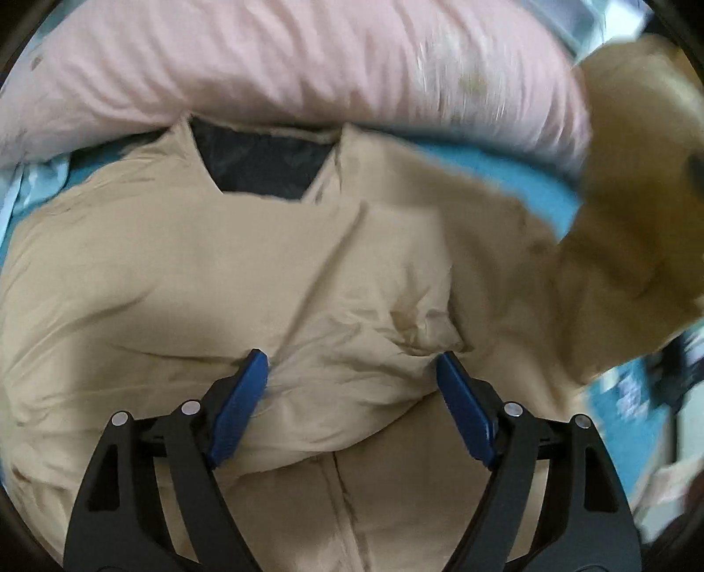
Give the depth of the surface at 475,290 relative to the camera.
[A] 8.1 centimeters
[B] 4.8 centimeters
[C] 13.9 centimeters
C

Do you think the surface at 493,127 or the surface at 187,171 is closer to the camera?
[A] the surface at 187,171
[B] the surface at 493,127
A

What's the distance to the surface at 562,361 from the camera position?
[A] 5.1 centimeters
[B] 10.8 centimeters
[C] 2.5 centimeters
B

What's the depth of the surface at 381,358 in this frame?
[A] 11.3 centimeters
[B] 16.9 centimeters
A

